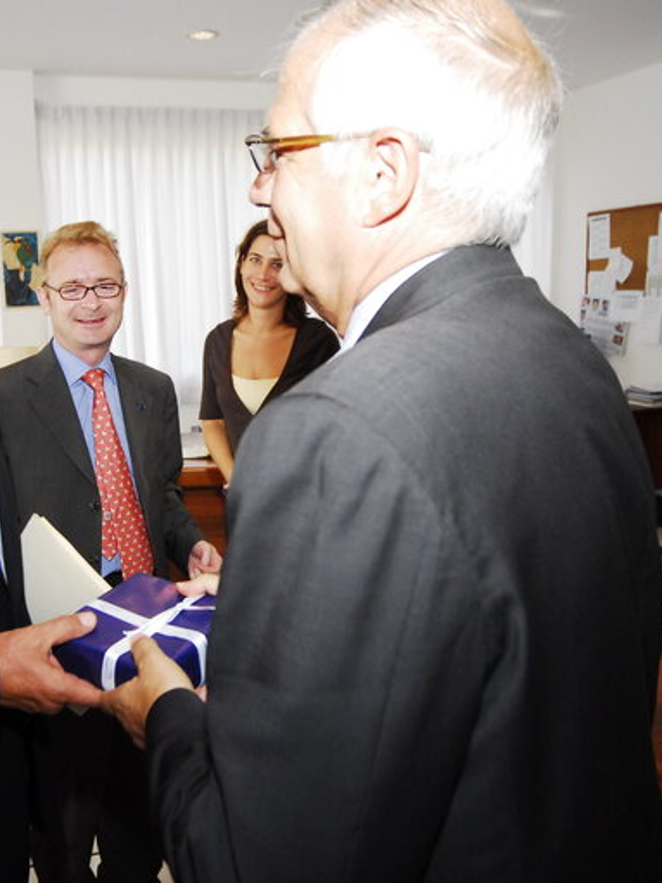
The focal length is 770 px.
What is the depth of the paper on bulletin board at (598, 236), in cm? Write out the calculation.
Opposite edges: (599, 213), (598, 259)
Physical size ≈ 36.5 cm
Size in the image = √((599 − 598)² + (259 − 213)²) = 46 px
Distance from the camera = focal length × physical size ÷ size in the image = 770 × 36.5 ÷ 46 = 611.0 cm
